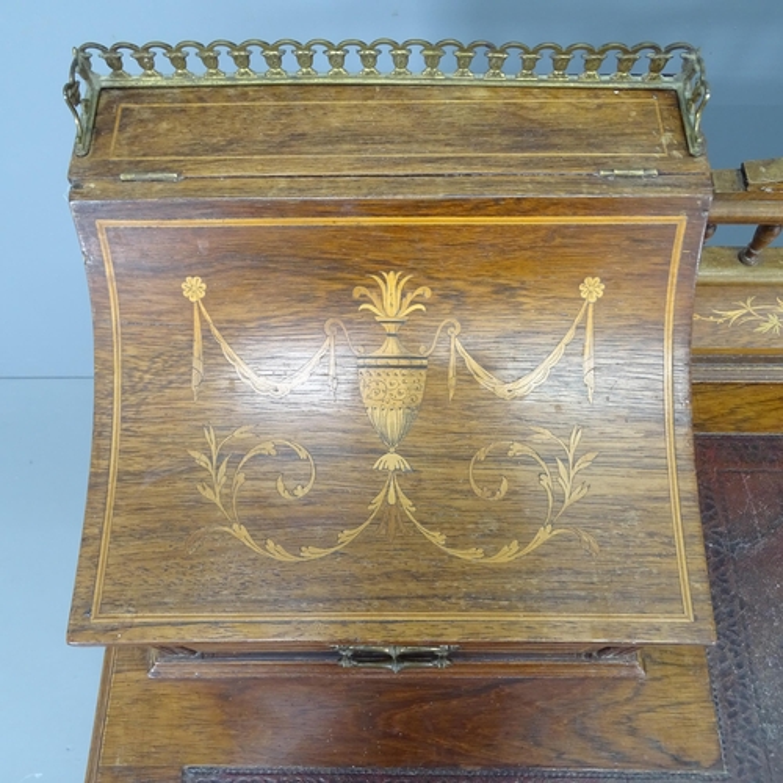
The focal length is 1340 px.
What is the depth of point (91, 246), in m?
0.666
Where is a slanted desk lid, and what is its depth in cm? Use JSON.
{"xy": [390, 418], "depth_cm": 68.0}
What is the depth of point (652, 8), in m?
0.833
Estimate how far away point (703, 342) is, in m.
0.806
